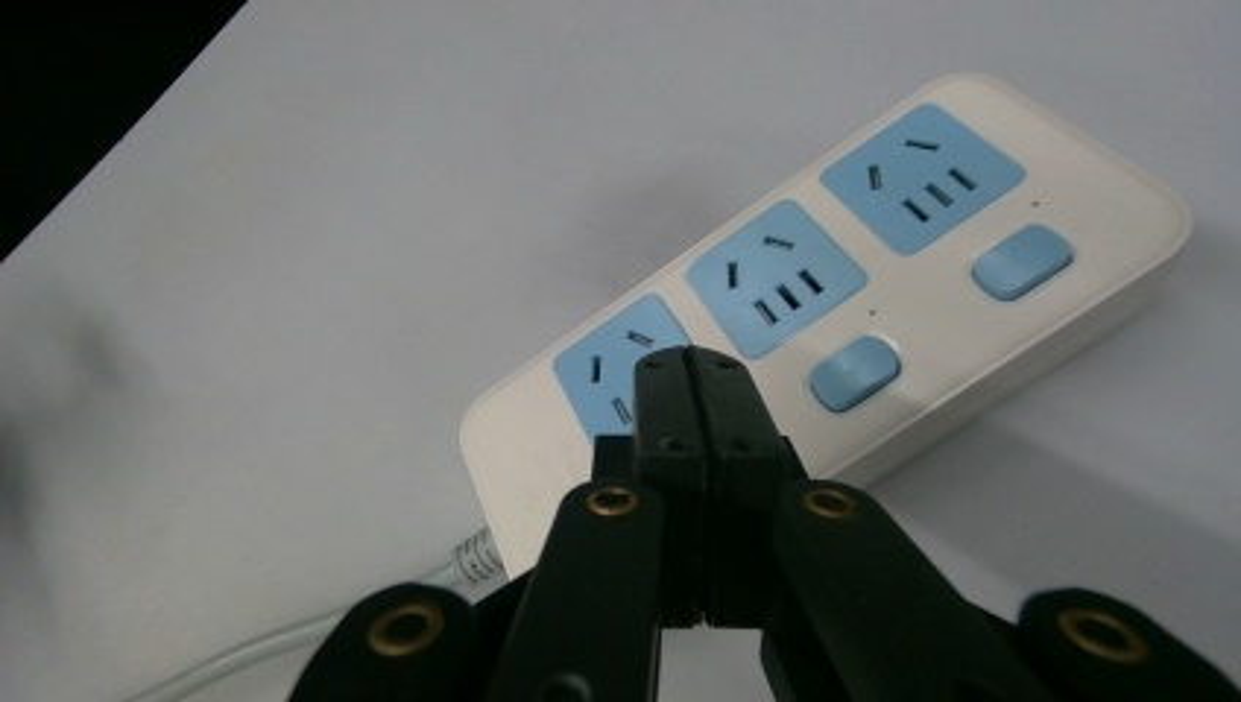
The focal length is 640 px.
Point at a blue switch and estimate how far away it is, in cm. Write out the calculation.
Location: (856, 370)
Opposite edges: (816, 398), (892, 348)
Size in pixels = √((892 - 816)² + (398 - 348)²) = 91 px
Physical size ≈ 1.9 cm
Depth = focal length × physical size / size in pixels = 640 × 1.9 / 91 = 13.4 cm
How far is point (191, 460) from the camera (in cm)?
25.8
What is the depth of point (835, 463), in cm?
13.2
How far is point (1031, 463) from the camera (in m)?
0.142
